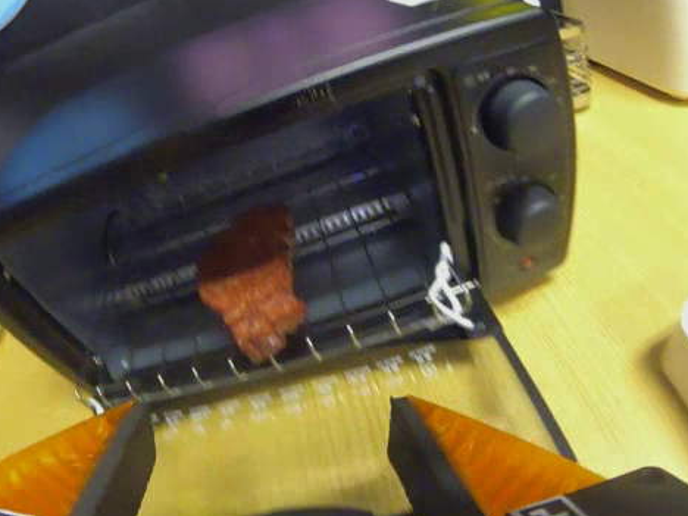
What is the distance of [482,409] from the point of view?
0.230 metres

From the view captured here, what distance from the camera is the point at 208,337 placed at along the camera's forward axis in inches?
11.43

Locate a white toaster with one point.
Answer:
(647, 16)

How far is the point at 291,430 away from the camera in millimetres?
252

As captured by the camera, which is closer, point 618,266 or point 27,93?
point 618,266

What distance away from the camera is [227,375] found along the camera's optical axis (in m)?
0.254

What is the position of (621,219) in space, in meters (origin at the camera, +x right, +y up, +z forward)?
(0.199, 0.025, 0.302)

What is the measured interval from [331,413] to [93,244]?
213 millimetres

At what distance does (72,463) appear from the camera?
9.9 centimetres

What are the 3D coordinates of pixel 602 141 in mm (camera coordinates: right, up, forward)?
(236, 110, 377)

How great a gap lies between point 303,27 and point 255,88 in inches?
3.74

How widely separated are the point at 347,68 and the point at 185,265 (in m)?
0.217

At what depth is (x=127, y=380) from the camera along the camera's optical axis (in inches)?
10.39

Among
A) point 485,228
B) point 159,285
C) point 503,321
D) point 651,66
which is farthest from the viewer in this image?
point 651,66

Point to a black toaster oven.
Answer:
(280, 152)

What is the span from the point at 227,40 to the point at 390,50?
0.515 ft

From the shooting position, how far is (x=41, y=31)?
0.517m

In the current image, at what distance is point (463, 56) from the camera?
0.168m

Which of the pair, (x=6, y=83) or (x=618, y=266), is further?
(x=6, y=83)
